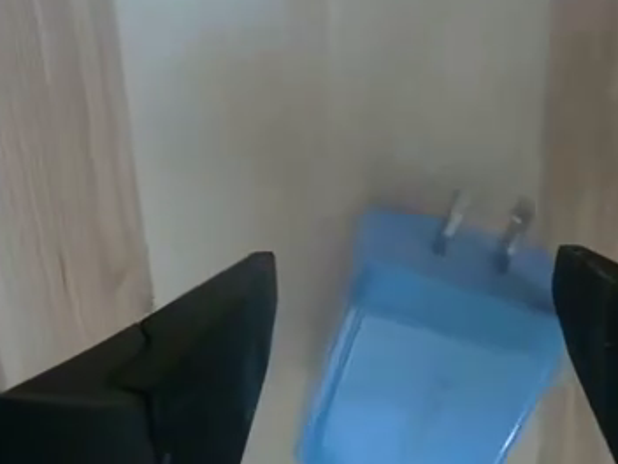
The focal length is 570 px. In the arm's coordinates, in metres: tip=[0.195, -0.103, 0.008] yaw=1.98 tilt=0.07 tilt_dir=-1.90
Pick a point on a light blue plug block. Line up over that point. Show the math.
Light blue plug block: pixel (429, 366)
Where the gripper would land: (423, 269)
Offset right in the image: about 0.002 m
Offset up in the image: about -0.018 m
Image right, in the arm's axes = (cos(yaw), sin(yaw)) = (cos(1.98), sin(1.98)) = (-0.398, 0.917)
Image up, in the arm's axes = (-sin(yaw), cos(yaw)) = (-0.917, -0.398)
Move = offset right * image right + offset up * image up = 0.002 * (-0.398, 0.917) + (-0.018) * (-0.917, -0.398) = (0.016, 0.009) m
New position = tip + move = (0.195, -0.103) + (0.016, 0.009) = (0.211, -0.094) m
Length of the move = sqrt(0.016^2 + 0.009^2) = 0.018 m
Lined up already (within 0.02 m)? 0.018 < 0.02, so yes
